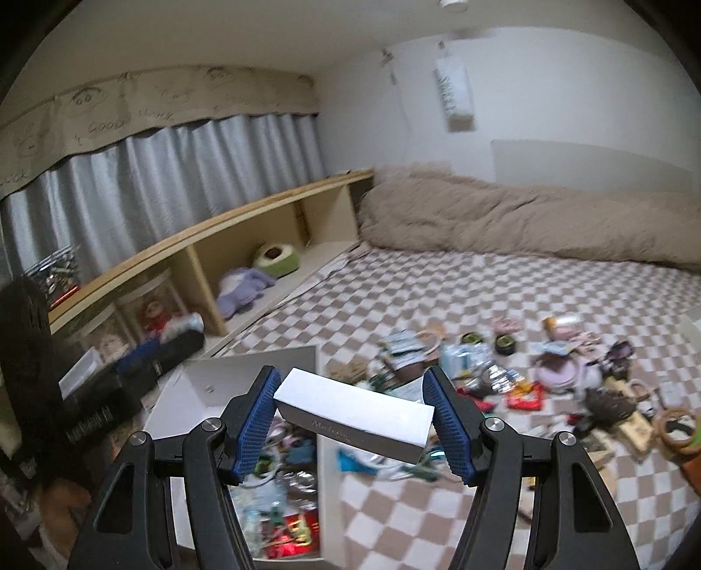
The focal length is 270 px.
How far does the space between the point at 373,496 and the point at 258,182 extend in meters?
1.141

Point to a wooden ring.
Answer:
(677, 432)

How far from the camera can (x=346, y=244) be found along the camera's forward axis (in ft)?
3.647

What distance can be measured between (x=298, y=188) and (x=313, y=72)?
92.2cm

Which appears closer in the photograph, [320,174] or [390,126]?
[390,126]

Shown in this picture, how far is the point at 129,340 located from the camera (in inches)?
19.33

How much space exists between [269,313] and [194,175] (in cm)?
59.6

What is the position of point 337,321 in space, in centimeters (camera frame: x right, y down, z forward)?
(-3.7, 4.8, 67.4)

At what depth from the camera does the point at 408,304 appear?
2.248 feet

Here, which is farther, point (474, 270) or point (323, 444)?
point (474, 270)

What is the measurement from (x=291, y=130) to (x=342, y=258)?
73.5 cm

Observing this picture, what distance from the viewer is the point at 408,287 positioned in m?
0.757

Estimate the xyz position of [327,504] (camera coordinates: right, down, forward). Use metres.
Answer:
(-0.024, 0.193, 0.206)

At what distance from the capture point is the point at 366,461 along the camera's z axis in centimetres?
31.1

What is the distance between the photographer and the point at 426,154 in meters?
1.095

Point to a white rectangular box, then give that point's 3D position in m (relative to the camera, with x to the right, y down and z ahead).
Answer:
[355, 417], at (0.001, 0.041, 0.091)

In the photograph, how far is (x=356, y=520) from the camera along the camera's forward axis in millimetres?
254

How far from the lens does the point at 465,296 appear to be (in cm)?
67.2

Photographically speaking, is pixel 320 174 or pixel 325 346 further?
pixel 320 174
